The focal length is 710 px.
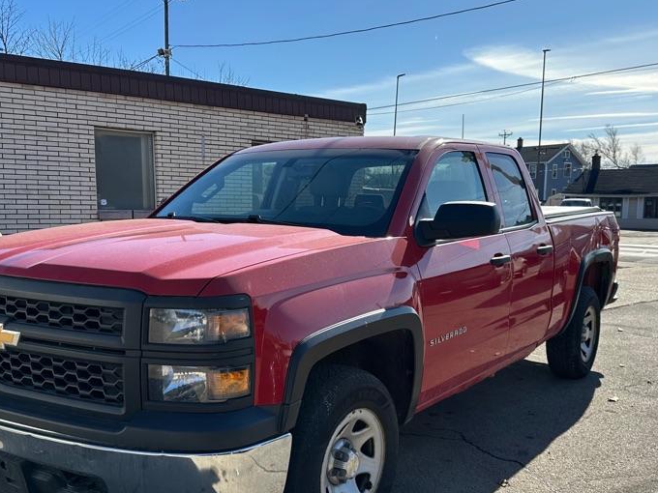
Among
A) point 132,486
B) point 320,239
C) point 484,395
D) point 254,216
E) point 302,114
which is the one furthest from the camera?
point 302,114

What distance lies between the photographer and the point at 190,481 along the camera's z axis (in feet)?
7.88

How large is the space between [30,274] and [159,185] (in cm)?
957

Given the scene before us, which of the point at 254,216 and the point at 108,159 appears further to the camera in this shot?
the point at 108,159

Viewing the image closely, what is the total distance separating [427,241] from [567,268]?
7.43 feet

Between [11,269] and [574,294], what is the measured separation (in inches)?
169

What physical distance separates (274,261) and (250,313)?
290 millimetres

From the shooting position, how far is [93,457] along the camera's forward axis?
2464mm

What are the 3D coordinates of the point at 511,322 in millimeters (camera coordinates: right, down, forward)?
(1145, 480, 4514)

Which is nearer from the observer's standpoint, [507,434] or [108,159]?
[507,434]

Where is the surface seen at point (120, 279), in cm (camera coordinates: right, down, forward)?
(-75, 12, 254)

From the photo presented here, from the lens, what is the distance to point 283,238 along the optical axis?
3214 millimetres

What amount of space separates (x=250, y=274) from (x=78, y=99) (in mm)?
9429

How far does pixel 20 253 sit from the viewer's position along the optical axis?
9.71 feet

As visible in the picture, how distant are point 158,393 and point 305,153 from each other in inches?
88.7

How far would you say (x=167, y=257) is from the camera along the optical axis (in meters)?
2.74

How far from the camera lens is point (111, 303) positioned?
250cm

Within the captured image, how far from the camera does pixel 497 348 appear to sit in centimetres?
439

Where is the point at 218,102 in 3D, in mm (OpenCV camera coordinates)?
(-1954, -2518, 12696)

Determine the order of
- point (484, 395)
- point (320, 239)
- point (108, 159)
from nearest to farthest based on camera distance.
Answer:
point (320, 239) < point (484, 395) < point (108, 159)

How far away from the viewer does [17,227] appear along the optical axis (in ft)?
34.4

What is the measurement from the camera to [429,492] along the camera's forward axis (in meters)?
3.84

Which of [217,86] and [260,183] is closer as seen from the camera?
[260,183]
